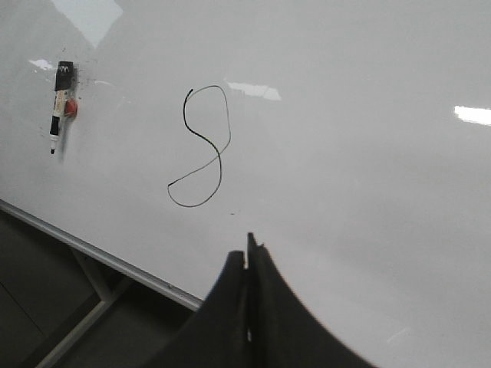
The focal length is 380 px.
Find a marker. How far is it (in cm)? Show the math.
Location: (65, 67)
Opposite edges: (57, 141), (66, 61)
Span in the image = sqrt((66 - 57)**2 + (141 - 61)**2) = 81 px
Physical span ~ 12.5 cm
Distance = focal length * physical span / span in the image = 380 * 12.5 / 81 = 58.6 cm
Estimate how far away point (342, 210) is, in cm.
36.7
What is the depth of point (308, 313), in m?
0.077
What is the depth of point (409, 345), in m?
0.340
